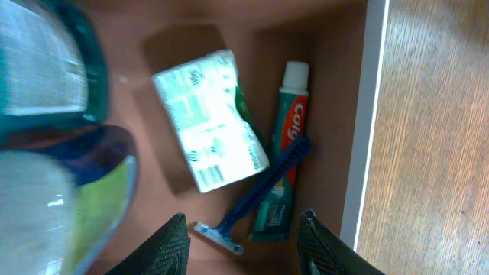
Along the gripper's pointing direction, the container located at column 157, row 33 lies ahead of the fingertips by 12cm.
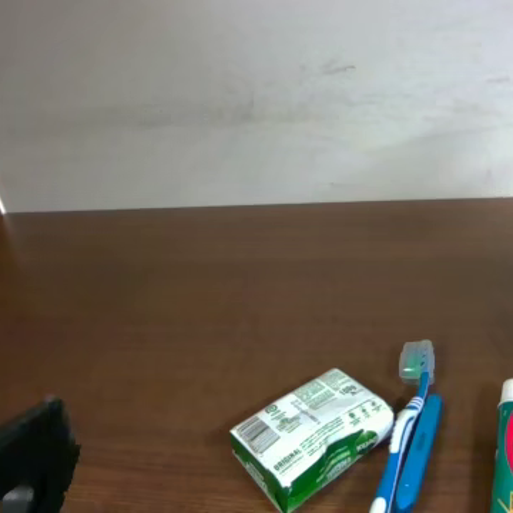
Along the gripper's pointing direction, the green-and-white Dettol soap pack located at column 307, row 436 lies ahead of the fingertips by 12cm.
